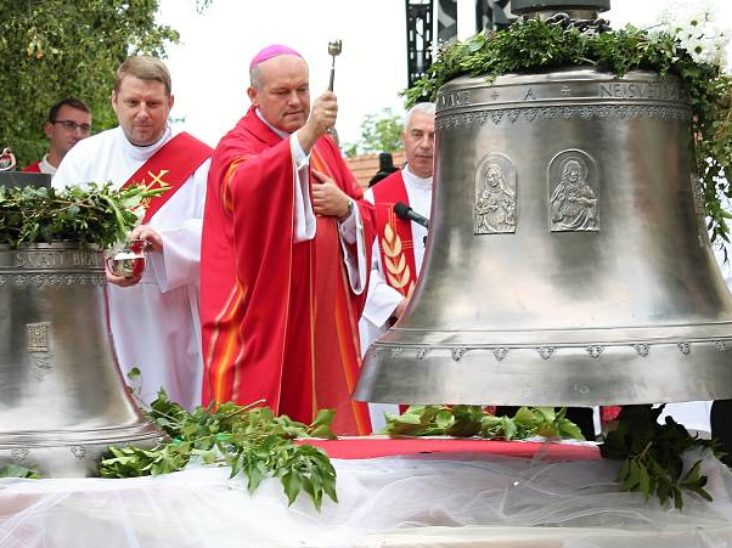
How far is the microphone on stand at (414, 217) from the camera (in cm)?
1357.3
